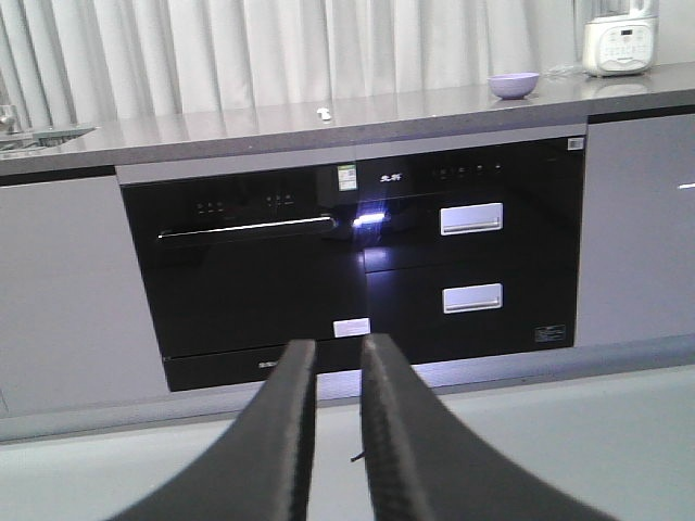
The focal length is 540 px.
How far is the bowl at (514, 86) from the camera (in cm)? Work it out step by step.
Actual size ~ 11.1 cm
Edges: (490, 86), (534, 86)
Apparent size = 534 - 490 = 44 px
Depth = focal length * actual size / apparent size = 540 * 11.1 / 44 = 136.2 cm
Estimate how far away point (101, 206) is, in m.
1.34
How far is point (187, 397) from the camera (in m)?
1.58
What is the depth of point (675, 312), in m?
1.57
